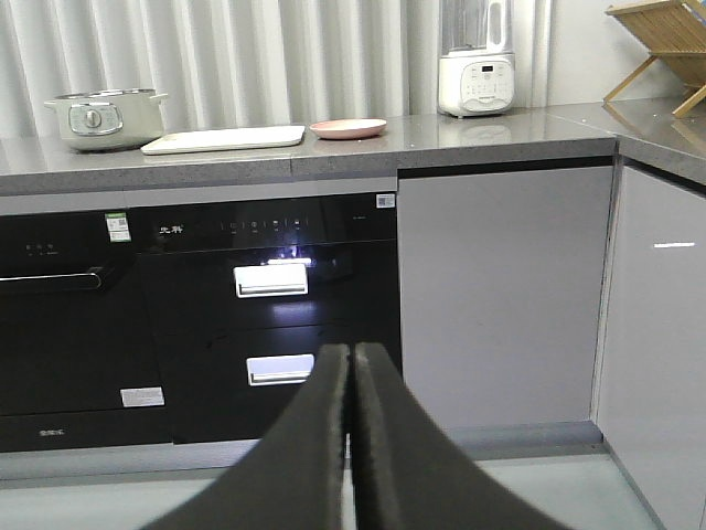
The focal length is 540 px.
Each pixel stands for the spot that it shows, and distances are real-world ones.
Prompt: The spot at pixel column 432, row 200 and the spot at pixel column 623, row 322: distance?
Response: Measured in 3D, the distance from the spot at pixel column 432, row 200 to the spot at pixel column 623, row 322 is 0.48 m.

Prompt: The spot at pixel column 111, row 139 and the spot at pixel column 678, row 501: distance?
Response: Measured in 3D, the distance from the spot at pixel column 111, row 139 to the spot at pixel column 678, row 501 is 1.45 m.

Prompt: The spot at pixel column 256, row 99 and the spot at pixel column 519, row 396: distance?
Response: Measured in 3D, the distance from the spot at pixel column 256, row 99 to the spot at pixel column 519, row 396 is 1.17 m.

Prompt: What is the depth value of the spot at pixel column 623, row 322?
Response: From the viewpoint of this photo, the spot at pixel column 623, row 322 is 1.18 m away.

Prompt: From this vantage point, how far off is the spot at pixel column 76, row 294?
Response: The spot at pixel column 76, row 294 appears at a camera distance of 1.26 m.

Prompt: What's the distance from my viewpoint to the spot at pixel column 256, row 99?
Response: Seen from the camera, the spot at pixel column 256, row 99 lies at a depth of 1.76 m.

